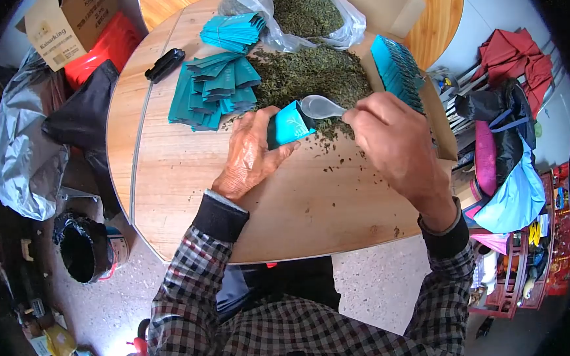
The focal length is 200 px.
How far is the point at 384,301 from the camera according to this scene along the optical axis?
3.754ft

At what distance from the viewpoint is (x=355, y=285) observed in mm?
1133

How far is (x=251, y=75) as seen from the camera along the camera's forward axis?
372 mm

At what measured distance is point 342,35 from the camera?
0.464 m

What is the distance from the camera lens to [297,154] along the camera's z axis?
40.4 centimetres

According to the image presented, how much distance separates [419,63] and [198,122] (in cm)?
113.7

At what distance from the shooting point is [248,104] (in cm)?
37.0

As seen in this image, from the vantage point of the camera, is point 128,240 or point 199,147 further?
point 128,240

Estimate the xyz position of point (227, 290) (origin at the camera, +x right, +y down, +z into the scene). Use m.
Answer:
(-0.139, 0.277, 0.423)

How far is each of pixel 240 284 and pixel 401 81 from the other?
1.994 ft

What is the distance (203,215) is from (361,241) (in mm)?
324

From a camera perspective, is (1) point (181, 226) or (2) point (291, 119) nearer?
(2) point (291, 119)

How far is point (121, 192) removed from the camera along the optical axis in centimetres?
34.3

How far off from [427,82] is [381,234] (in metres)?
0.551

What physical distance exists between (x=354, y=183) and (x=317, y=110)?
8.31 inches

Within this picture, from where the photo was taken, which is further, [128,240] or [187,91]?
[128,240]

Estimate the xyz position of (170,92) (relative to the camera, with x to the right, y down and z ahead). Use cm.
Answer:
(-25.9, -19.6, 37.6)

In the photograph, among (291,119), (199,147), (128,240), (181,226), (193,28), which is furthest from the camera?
(128,240)

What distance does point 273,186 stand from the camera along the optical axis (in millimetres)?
382

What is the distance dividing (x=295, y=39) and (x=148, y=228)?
502mm

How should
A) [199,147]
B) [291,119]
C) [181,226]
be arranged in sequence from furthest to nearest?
[199,147] → [181,226] → [291,119]

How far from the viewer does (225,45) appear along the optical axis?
0.406 m

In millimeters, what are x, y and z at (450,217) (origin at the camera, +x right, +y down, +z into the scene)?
(216, 50, 192)
